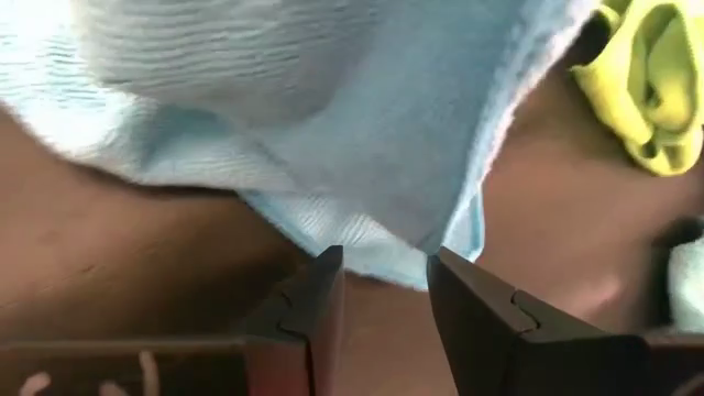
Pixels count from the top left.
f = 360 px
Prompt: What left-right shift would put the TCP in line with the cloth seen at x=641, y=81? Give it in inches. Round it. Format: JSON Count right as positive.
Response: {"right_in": 7}

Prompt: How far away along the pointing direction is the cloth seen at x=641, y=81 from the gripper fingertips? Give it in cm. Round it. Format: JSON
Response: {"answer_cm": 16}

